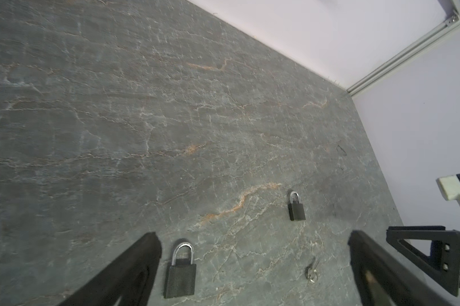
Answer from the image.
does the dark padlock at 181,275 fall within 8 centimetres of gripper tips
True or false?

false

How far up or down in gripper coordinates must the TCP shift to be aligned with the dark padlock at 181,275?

down 14.6 centimetres

